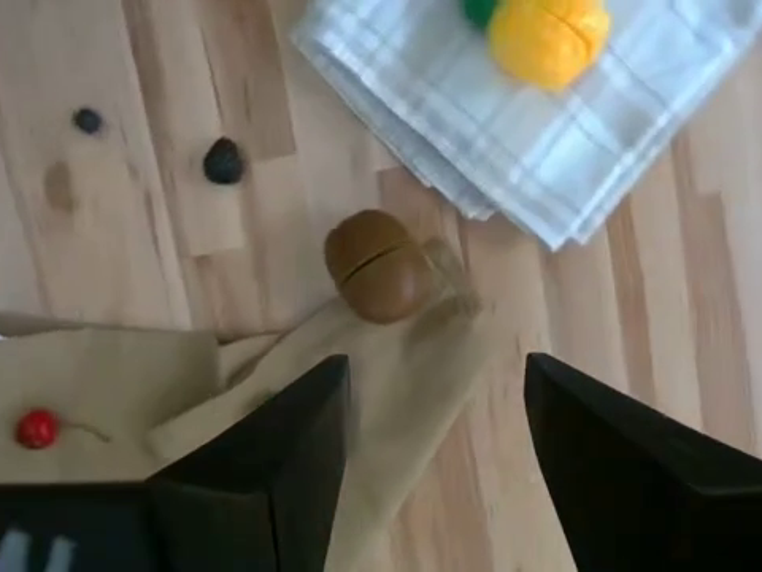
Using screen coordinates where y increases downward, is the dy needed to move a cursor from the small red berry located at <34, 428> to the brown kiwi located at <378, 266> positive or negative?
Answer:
Negative
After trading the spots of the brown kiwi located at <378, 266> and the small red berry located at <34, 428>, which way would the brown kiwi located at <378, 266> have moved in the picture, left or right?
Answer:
Left
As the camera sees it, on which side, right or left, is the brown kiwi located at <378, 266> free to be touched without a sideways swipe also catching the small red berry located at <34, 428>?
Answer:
Right
